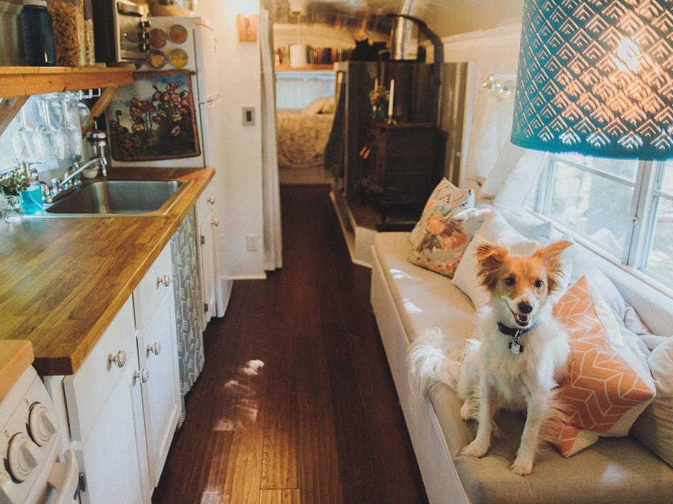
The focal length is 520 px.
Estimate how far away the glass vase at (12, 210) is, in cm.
200.4
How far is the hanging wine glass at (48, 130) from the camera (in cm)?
227.7
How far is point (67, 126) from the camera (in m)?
2.379
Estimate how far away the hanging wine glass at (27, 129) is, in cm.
227.9
